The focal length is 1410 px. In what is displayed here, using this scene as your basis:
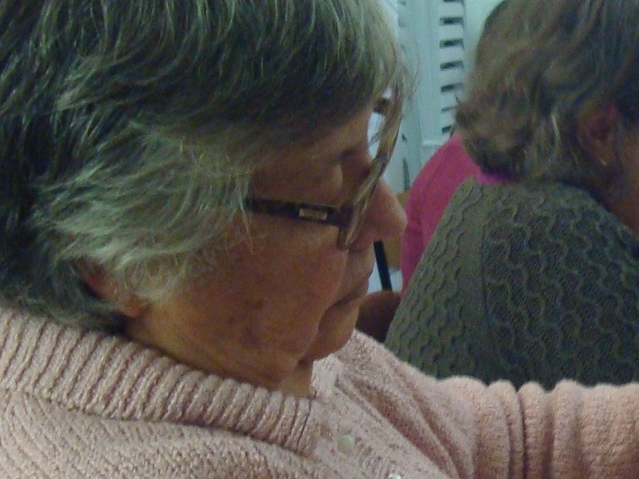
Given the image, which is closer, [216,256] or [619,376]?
[216,256]

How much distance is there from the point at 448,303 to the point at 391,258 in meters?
1.97

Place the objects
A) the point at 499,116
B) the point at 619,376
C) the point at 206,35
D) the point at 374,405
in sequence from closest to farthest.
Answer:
the point at 206,35 < the point at 374,405 < the point at 619,376 < the point at 499,116

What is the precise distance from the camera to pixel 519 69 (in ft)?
5.56

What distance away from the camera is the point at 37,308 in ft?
2.71

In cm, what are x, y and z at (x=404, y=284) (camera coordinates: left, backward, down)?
(-12, -195, 6)

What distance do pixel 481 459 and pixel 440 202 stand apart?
117 centimetres

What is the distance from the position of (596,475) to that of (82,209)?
645 millimetres

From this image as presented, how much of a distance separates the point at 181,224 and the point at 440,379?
733 mm

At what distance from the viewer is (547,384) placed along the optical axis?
1.45 metres

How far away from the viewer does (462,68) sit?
651 centimetres

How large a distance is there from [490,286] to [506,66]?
35 cm

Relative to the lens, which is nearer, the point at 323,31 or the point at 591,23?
the point at 323,31

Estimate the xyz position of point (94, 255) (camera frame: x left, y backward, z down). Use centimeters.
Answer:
(12, -79, 1)

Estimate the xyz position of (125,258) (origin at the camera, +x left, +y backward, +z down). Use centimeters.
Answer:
(10, -78, 1)

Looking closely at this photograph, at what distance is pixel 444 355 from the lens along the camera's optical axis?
152 centimetres

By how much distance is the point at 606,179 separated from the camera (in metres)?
1.67

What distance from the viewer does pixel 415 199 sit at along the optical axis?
2455mm

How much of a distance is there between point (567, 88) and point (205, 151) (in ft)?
3.14

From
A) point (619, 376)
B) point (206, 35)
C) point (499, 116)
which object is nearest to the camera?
point (206, 35)

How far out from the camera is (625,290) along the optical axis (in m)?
1.45

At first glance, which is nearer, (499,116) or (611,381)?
(611,381)

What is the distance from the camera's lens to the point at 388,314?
2.05m
